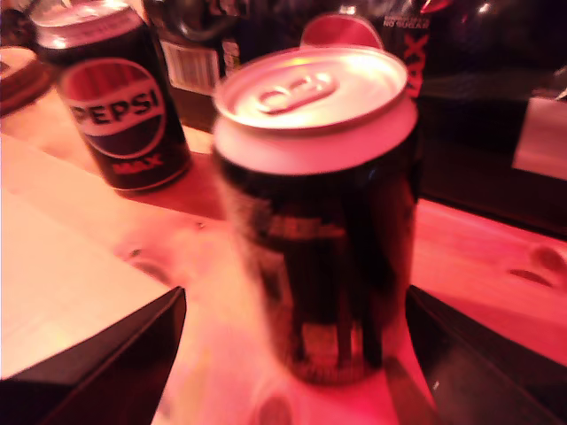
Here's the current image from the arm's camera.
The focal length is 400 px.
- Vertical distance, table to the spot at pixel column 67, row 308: 0.0 cm
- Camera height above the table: 15.8 cm
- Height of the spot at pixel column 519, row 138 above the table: 5.1 cm
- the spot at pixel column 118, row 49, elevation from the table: 9.5 cm
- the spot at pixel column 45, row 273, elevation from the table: 0.0 cm
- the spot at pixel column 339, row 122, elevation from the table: 11.1 cm
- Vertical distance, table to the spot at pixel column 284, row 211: 9.1 cm
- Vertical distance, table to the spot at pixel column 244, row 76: 11.4 cm
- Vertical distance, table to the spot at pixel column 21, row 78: 2.3 cm
